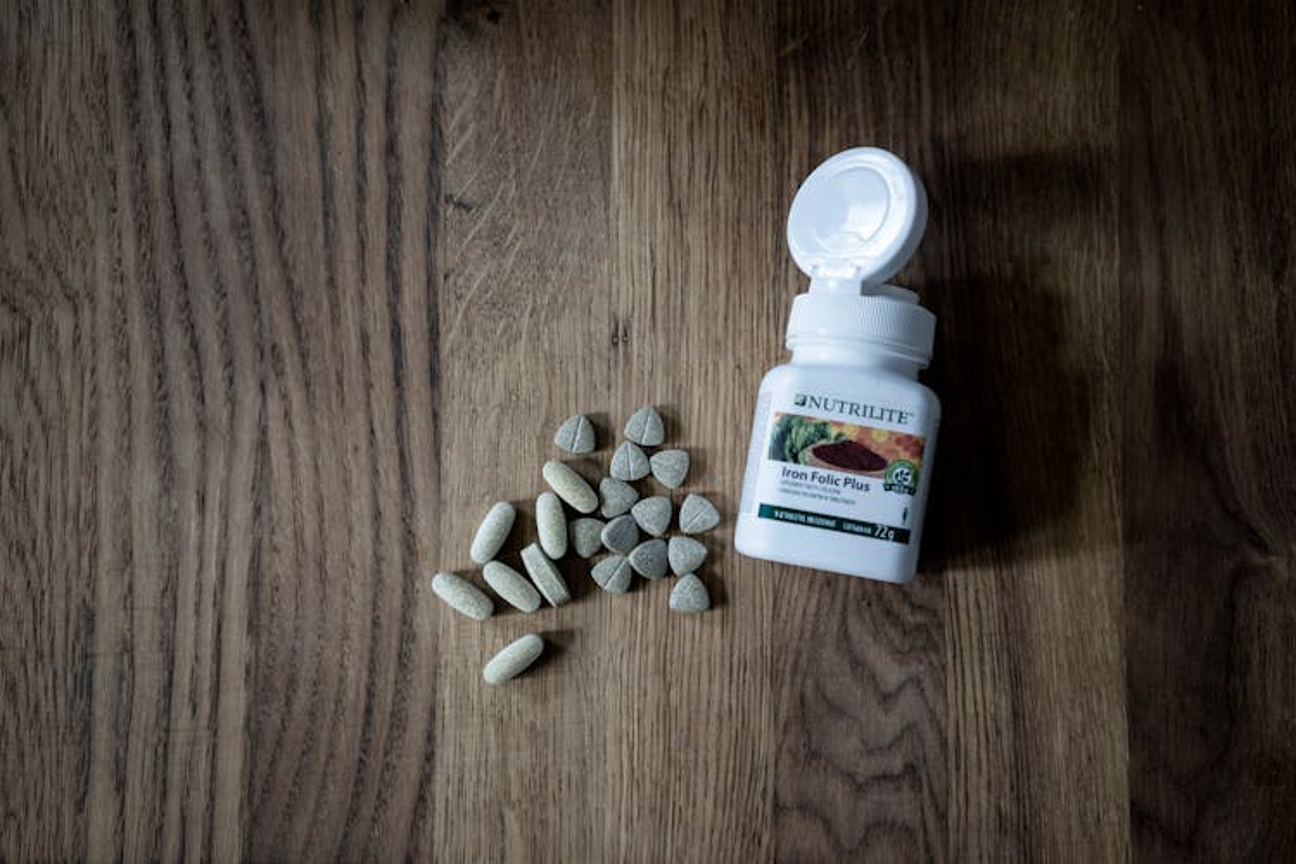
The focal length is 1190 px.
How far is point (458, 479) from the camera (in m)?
0.383
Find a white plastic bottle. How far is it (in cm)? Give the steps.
Pixel: (849, 382)
Edges: (832, 569), (870, 147)
Apparent size = √((870 − 832)² + (569 − 147)²) = 424 px
Physical size ≈ 12.3 cm
Depth = focal length × physical size / apparent size = 1190 × 12.3 / 424 = 34.5 cm
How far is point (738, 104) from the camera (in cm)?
38.3
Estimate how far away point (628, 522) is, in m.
0.378
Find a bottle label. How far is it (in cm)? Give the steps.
Pixel: (837, 463)
Edges: (752, 450), (921, 477)
Apparent size = √((921 − 752)² + (477 − 450)²) = 171 px
Physical size ≈ 4.9 cm
Depth = focal length × physical size / apparent size = 1190 × 4.9 / 171 = 34.1 cm
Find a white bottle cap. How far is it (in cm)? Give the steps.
Pixel: (859, 253)
Edges: (851, 151), (866, 341)
Apparent size = √((866 − 851)² + (341 − 151)²) = 191 px
Physical size ≈ 5.6 cm
Depth = focal length × physical size / apparent size = 1190 × 5.6 / 191 = 34.9 cm
